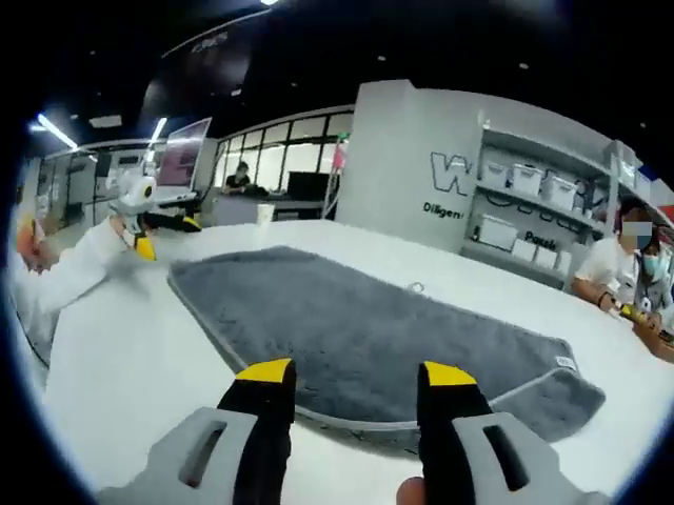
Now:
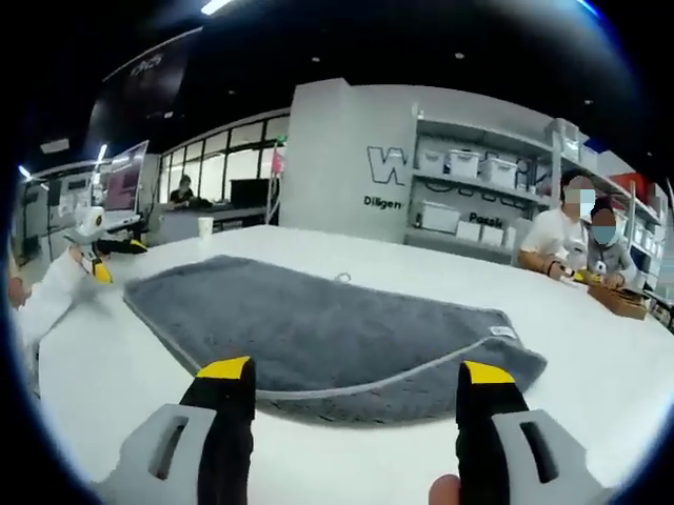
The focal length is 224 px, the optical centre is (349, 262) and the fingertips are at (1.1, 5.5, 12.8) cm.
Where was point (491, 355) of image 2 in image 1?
[560, 387]
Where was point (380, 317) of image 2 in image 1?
[456, 334]
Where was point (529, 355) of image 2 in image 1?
[592, 389]
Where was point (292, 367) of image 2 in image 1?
[370, 386]
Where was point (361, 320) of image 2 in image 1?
[438, 336]
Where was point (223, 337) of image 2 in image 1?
[285, 338]
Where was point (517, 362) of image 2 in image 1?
[581, 396]
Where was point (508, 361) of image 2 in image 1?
[573, 394]
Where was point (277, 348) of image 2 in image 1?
[353, 362]
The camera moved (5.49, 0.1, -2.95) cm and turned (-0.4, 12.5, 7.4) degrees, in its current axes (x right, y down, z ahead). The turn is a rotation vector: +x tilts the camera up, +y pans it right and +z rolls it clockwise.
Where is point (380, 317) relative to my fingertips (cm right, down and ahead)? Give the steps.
Match in image 1: (456, 334)
Lens distortion: too large to triangulate
Depth ≈ 34.8 cm
Right of the camera ≈ 4.9 cm
Down from the camera ≈ 8.7 cm
From the fingertips = (right, down, depth) − fingertips = (4.9, 8.7, 34.8) − (1.1, 5.5, 12.8) = (3.8, 3.2, 22.0) cm
Would closing now pinch that exact spot? no
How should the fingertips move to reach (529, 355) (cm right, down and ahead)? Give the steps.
Match in image 1: (592, 389)
Lens distortion: too large to triangulate
Depth ≈ 21.5 cm
Right of the camera ≈ 24.9 cm
Down from the camera ≈ 12.9 cm
From the fingertips = (right, down, depth) − fingertips = (24.9, 12.9, 21.5) − (1.1, 5.5, 12.8) = (23.8, 7.4, 8.7) cm
Would closing now pinch that exact spot? no
